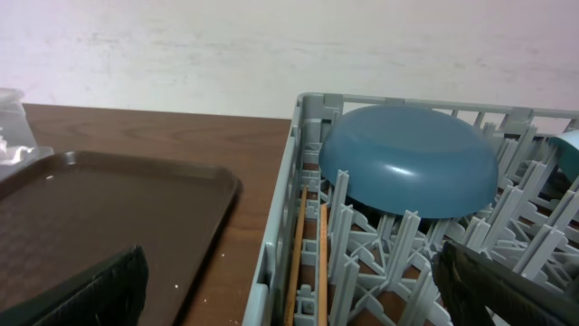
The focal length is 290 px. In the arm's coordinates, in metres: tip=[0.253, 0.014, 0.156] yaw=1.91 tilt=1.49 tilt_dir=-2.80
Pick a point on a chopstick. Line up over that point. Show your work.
Chopstick: pixel (292, 288)
Going straight down, the gripper lands: below the picture
Offset right in the picture ≈ 0.007 m
Offset up in the picture ≈ 0.100 m
Picture right, in the arm's axes = (cos(yaw), sin(yaw)) = (cos(1.91), sin(1.91)) = (-0.333, 0.943)
Picture up, in the arm's axes = (-sin(yaw), cos(yaw)) = (-0.943, -0.333)
Move = offset right × picture right + offset up × picture up = 0.007 × (-0.333, 0.943) + 0.100 × (-0.943, -0.333) = (-0.097, -0.027) m
New position = tip + move = (0.253, 0.014) + (-0.097, -0.027) = (0.156, -0.013) m
Distance to move = √((-0.097)² + (-0.027)²) = 0.101 m
Already lined up (within 0.02 m)? 0.101 ≥ 0.02, so no
